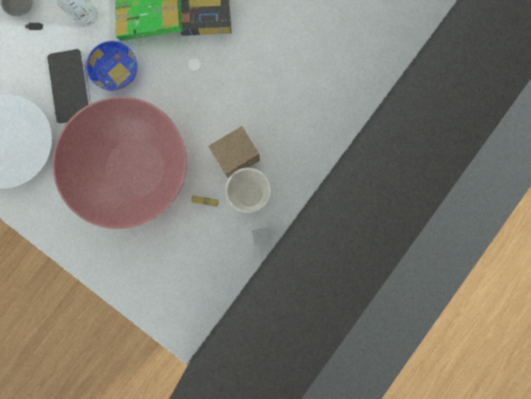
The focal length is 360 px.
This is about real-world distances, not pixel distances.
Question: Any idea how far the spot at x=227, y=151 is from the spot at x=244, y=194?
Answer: 4 inches

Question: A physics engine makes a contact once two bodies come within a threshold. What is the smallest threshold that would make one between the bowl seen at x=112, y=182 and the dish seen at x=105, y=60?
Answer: 2 inches

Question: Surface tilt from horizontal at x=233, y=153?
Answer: 0°

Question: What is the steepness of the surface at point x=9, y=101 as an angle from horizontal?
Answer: 28°

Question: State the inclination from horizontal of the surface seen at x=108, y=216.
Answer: 52°

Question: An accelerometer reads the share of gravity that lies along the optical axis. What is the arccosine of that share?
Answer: 4°

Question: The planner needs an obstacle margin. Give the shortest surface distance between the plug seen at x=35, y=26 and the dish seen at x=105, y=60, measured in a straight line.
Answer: 5 inches

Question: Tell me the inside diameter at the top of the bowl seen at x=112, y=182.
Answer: 9 inches

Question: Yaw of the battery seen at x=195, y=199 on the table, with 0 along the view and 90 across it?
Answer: 79°

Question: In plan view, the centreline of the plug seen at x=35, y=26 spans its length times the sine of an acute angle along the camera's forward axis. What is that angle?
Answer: 0°

